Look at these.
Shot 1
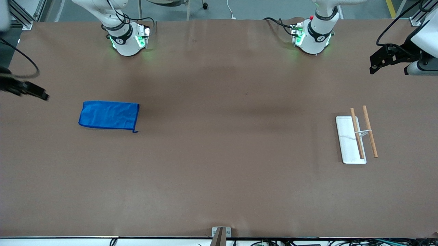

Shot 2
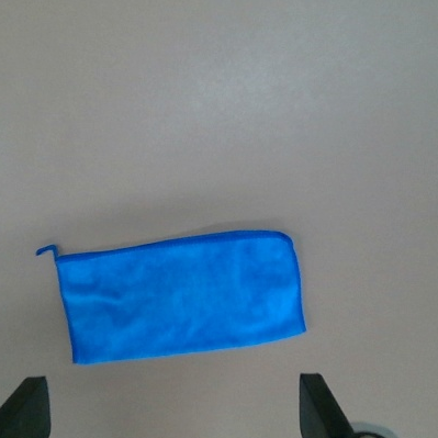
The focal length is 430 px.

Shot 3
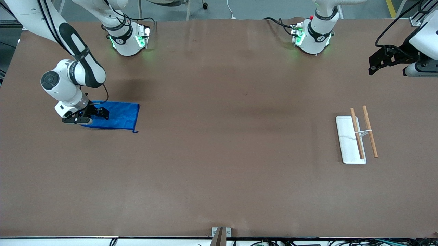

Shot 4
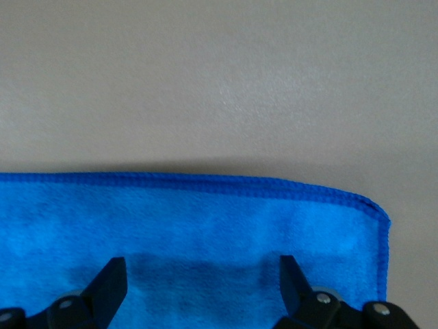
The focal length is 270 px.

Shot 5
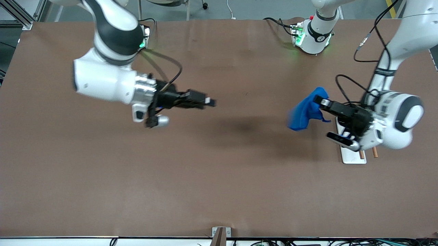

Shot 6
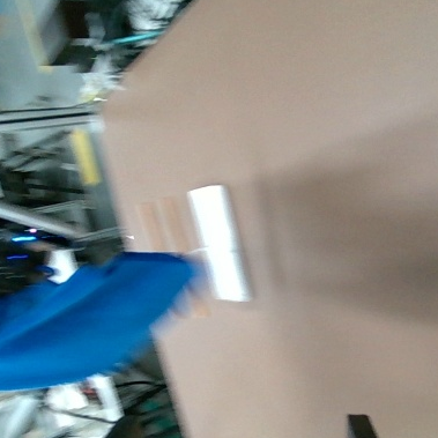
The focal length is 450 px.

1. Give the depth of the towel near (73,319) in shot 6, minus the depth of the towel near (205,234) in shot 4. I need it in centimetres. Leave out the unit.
19.2
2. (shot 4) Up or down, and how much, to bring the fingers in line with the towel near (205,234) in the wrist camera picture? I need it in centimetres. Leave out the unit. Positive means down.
-2.3
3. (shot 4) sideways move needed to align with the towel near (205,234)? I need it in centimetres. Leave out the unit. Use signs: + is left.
-0.2
